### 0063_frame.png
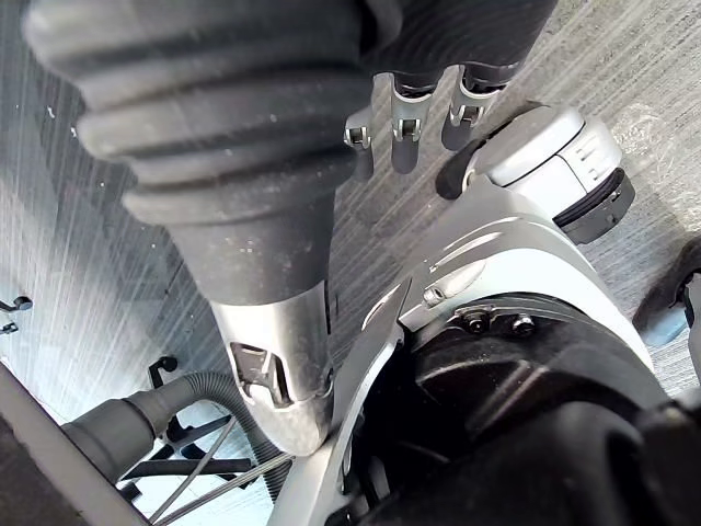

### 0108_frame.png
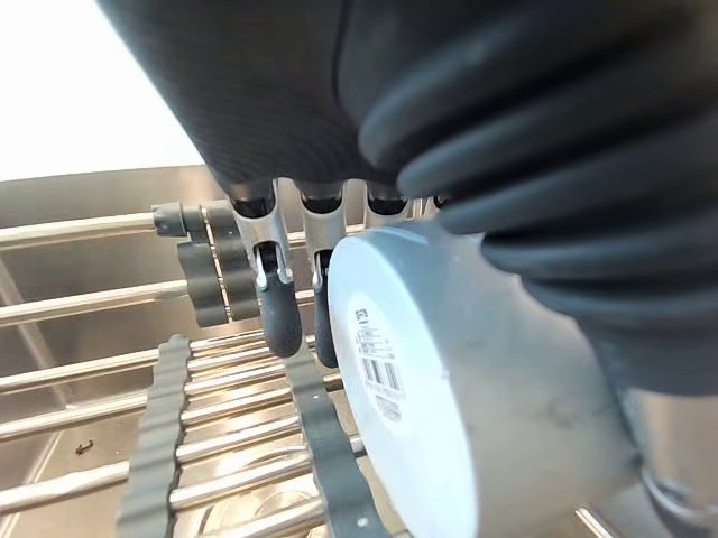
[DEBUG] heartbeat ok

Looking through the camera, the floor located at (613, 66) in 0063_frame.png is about 0.441 metres away.
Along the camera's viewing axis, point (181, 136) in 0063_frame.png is 0.036 metres out.
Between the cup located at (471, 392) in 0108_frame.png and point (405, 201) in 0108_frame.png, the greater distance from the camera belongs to point (405, 201) in 0108_frame.png.
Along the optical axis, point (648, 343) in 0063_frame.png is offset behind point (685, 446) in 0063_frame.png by 0.476 metres.
